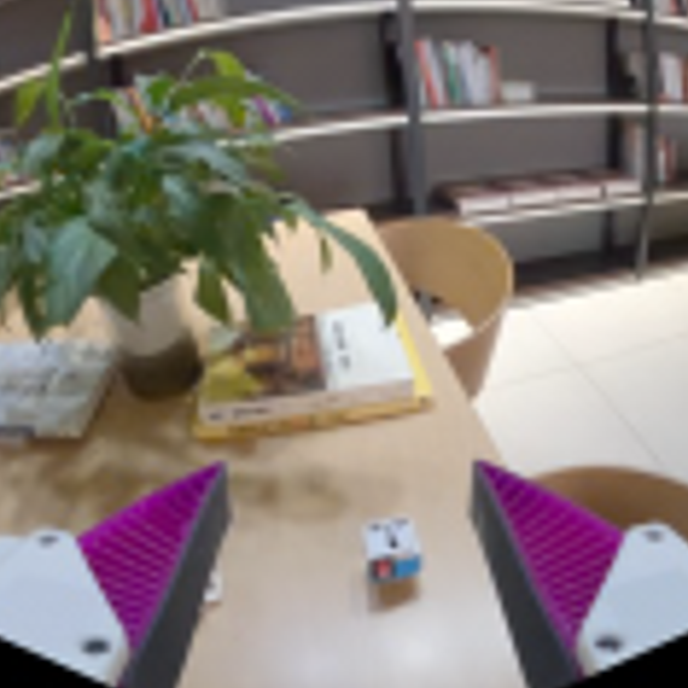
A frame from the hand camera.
The point at (x=667, y=434) is how far from the camera? (in metres) Answer in JSON.
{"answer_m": 1.33}
Is the point at (x=55, y=562) nearer to the point the photo was taken from than the point at (x=154, y=67)? Answer in JSON.
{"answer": true}
Estimate the distance that separates the point at (x=154, y=381) and the point at (x=55, y=562). (in metres) Answer in JSON.
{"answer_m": 0.47}
Given 0.4 meters, is the point at (x=154, y=381) nearer the camera than that? Answer in JSON.
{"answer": false}
Next, the distance between the point at (x=154, y=67) and the point at (x=644, y=288). (in metres) Answer in JSON.
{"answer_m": 2.32}
Work out how far the point at (x=562, y=346) is from the camera's viewpoint. (in metres) Answer in JSON.
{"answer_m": 1.81}
In three-dimensional space, how far apart are the point at (x=510, y=131) and the point at (x=667, y=434)? (in metres) Answer in JSON.
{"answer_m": 1.43}
How far away from the viewer does the point at (x=510, y=131) sit? (in metres) Answer in JSON.
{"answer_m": 2.01}
